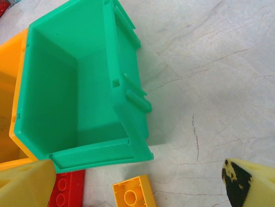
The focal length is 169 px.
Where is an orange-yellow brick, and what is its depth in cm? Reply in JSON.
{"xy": [131, 194], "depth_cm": 15.9}
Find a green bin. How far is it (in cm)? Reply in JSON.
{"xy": [82, 86], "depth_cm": 25.0}
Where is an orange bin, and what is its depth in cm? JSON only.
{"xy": [6, 86], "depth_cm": 28.0}
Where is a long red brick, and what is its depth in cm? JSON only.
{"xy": [66, 187], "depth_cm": 19.1}
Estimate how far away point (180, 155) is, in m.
0.169
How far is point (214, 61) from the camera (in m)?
0.179
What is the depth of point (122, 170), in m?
0.191
